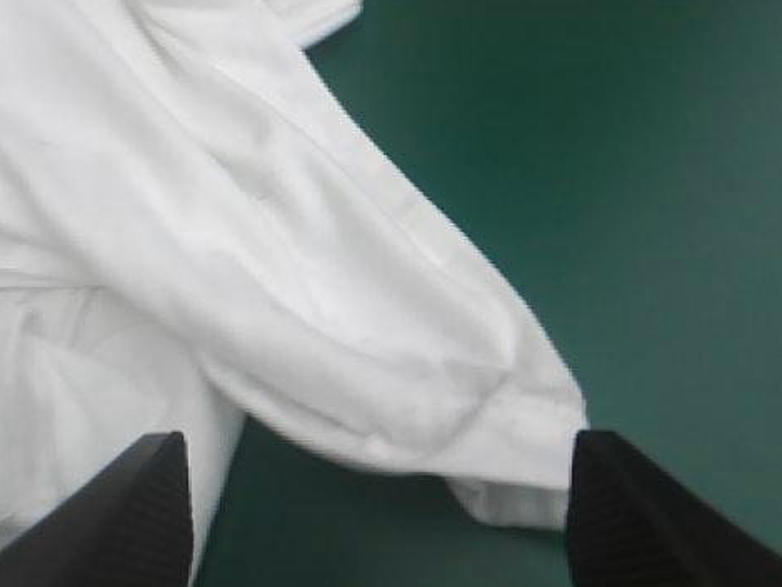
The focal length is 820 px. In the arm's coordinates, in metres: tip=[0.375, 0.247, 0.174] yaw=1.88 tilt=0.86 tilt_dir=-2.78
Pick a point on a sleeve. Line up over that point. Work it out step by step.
Sleeve: at (499, 414)
Spot straight below the gripper: (388, 581)
Gap right in the image ~ 0.028 m
Gap up in the image ~ 0.037 m
Image right, in the arm's axes = (cos(yaw), sin(yaw)) = (cos(1.88), sin(1.88)) = (-0.304, 0.953)
Image up, in the arm's axes = (-sin(yaw), cos(yaw)) = (-0.953, -0.304)
Move = gap right * image right + gap up * image up = 0.028 * (-0.304, 0.953) + 0.037 * (-0.953, -0.304) = (-0.044, 0.015) m
Goal = tip + move = (0.375, 0.247) + (-0.044, 0.015) = (0.331, 0.262) m
Length of the move = sqrt((-0.044)**2 + 0.015**2) = 0.046 m
Lined up before the move (within 0.02 m)? 0.046 >= 0.02, so no
